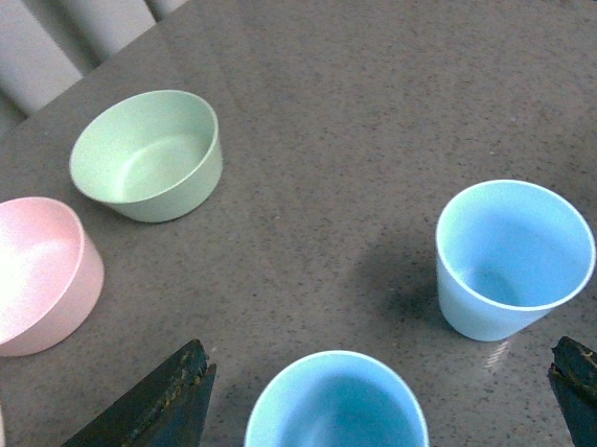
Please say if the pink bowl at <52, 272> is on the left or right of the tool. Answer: Compared with the jaws, the pink bowl at <52, 272> is off to the left.
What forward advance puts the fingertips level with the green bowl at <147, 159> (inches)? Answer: Along the tool axis, the green bowl at <147, 159> sits beyond the tool tip by 11.1 inches.
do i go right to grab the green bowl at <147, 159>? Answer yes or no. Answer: No
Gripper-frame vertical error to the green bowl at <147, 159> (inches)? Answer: For the arm to point straight at the green bowl at <147, 159>, its up/down shift in the tool frame is 1.5 inches down.
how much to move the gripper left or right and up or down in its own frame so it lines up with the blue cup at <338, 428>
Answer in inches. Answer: In the gripper's frame, pointing the fingers straight at the blue cup at <338, 428> calls for a shift of 0.3 inches left and 5.4 inches down.
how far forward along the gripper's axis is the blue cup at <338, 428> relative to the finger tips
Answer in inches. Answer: The forward offset of the blue cup at <338, 428> from the gripper's fingertips along the gripper's pointing direction is 3.2 inches.
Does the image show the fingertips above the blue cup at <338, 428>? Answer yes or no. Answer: Yes.
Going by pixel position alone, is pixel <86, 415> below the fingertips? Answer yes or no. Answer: Yes.
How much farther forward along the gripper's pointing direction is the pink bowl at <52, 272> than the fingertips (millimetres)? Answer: The approach-axis offset between the TCP and the pink bowl at <52, 272> is 195 millimetres.
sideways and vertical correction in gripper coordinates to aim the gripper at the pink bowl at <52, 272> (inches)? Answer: The sideways and vertical offset from the gripper's axis to the pink bowl at <52, 272> is 8.9 inches left and 4.0 inches down.
